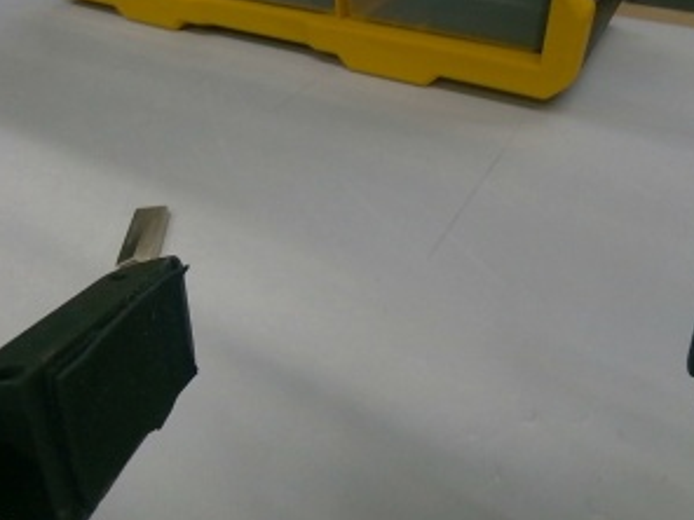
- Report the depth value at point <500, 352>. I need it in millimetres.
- 151 mm
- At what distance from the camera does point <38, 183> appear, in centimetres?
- 24 cm
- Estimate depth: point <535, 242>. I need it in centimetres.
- 18 cm
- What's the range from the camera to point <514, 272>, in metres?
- 0.17 m
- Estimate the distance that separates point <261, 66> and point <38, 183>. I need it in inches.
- 6 in
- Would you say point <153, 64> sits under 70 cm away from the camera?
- yes
